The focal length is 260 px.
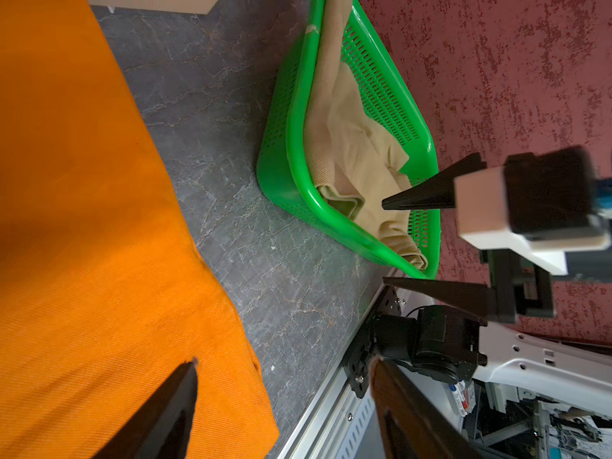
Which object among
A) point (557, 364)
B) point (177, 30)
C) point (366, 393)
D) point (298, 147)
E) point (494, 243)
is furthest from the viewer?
point (366, 393)

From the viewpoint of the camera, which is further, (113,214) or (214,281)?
(214,281)

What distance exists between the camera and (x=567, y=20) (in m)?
0.42

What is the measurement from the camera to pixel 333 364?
1.214ft

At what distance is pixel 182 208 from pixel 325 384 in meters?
0.29

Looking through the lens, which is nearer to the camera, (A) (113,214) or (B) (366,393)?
(A) (113,214)

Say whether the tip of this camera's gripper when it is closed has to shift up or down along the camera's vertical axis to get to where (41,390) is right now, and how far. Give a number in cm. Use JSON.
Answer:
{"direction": "down", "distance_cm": 3.6}

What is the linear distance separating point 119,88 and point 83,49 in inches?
1.06

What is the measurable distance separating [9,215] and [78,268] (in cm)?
4.2

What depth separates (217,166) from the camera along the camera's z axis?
0.843 feet

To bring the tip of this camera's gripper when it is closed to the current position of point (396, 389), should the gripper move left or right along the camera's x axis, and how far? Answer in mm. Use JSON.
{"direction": "right", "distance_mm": 34}

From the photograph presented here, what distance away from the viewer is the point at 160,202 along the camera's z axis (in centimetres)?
18.6

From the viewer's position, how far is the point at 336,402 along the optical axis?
1.194 feet

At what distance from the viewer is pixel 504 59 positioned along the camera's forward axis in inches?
18.52

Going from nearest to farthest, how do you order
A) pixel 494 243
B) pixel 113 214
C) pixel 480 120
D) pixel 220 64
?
pixel 494 243
pixel 113 214
pixel 220 64
pixel 480 120

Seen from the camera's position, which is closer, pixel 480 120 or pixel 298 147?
pixel 298 147

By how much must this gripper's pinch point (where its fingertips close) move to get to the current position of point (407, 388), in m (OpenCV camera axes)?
(0.038, -0.005, -0.016)

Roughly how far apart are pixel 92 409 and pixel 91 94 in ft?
0.62

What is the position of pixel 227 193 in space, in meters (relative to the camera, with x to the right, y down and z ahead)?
(-0.083, -0.035, 0.262)

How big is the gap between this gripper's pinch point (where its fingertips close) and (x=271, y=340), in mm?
207

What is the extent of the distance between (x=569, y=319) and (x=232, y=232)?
71.7cm

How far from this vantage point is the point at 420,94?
556mm

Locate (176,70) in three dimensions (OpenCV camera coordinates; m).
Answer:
(-0.123, -0.141, 0.233)

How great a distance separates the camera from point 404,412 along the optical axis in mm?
75

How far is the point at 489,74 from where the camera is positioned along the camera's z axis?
488 mm

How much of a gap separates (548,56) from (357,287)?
464mm

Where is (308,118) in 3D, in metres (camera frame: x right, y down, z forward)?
(0.001, -0.091, 0.227)
